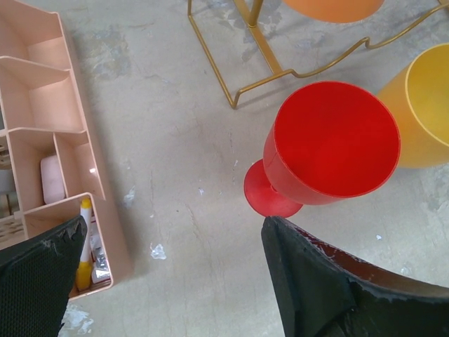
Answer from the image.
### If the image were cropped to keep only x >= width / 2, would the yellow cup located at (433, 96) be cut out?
No

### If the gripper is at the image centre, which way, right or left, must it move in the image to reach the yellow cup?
Right

